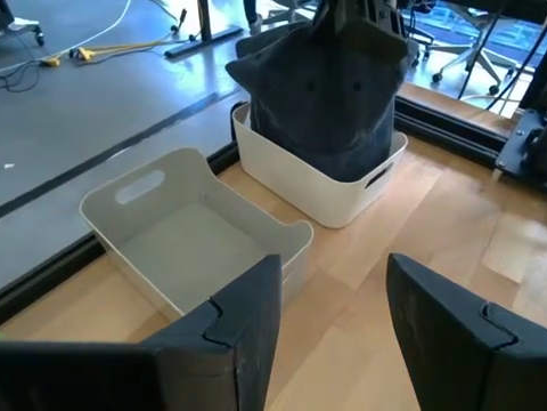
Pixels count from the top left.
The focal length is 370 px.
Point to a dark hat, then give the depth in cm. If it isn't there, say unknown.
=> 321,103, 37.9 centimeters
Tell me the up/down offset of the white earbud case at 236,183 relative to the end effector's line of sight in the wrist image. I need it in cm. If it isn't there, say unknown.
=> unknown
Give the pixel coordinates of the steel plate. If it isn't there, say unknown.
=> unknown
